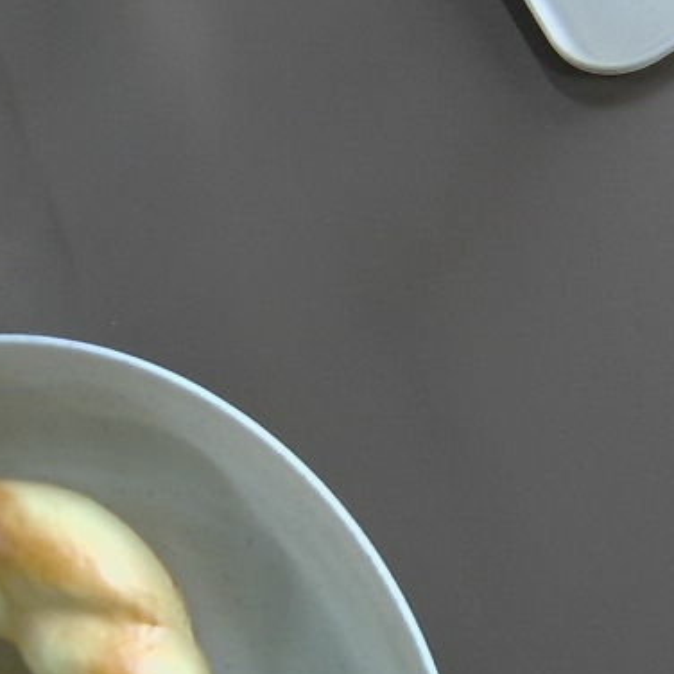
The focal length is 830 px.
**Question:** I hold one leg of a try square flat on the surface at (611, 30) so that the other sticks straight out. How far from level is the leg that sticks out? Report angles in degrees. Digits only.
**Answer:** 90

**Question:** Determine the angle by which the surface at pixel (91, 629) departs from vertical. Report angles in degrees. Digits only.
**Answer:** 57

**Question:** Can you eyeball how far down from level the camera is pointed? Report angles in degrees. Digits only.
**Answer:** 64

